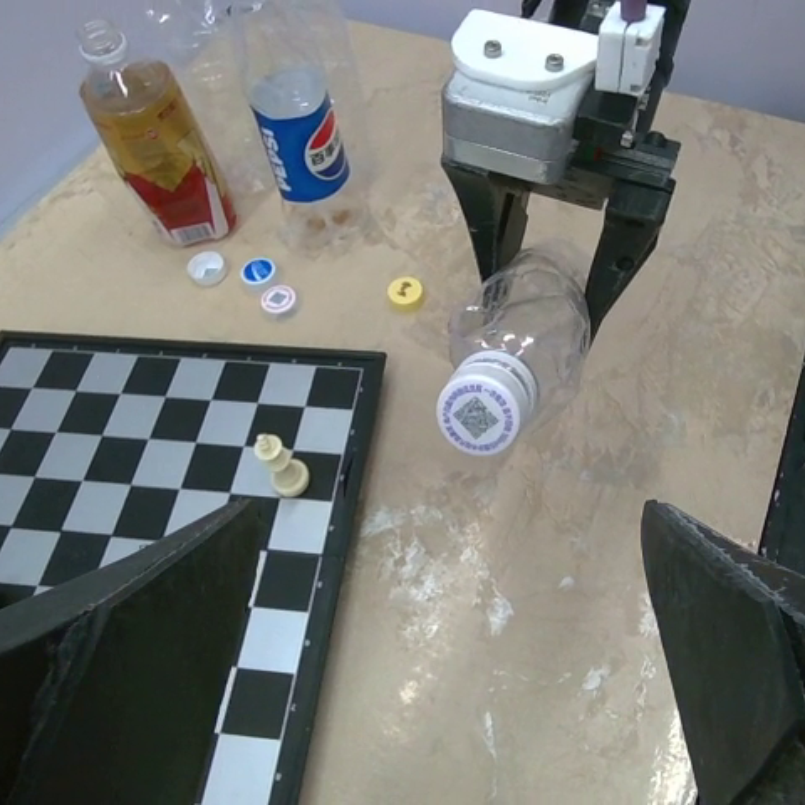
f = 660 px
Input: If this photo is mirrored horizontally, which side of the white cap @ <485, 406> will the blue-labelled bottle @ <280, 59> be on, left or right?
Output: right
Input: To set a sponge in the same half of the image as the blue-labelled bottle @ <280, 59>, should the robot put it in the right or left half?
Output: left
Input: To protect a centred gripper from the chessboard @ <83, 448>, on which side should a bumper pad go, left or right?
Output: left
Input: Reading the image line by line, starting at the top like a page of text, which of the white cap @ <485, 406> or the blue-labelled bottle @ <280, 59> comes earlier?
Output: the blue-labelled bottle
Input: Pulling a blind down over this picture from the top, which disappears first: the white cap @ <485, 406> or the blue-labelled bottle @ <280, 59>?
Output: the blue-labelled bottle
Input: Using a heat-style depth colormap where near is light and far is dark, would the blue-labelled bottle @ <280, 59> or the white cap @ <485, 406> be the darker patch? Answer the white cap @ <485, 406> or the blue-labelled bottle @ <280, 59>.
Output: the blue-labelled bottle
